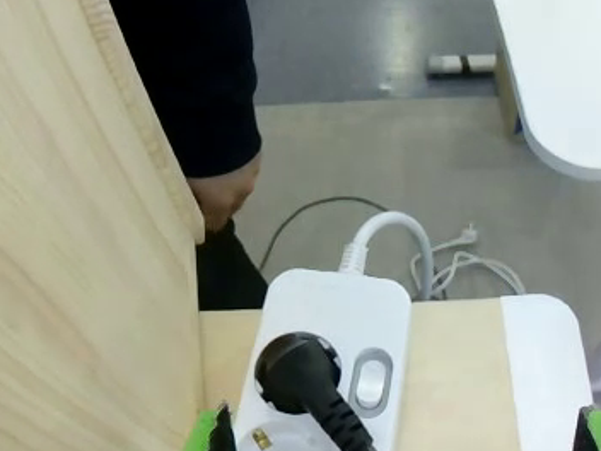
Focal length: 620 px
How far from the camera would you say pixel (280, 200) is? ~1.563 m
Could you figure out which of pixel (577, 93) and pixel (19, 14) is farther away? pixel (577, 93)
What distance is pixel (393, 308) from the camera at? ~0.274 m
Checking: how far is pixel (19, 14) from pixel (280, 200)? ~1.396 m
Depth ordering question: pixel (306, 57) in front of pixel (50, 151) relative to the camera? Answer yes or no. no
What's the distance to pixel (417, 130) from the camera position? ~1.632 m
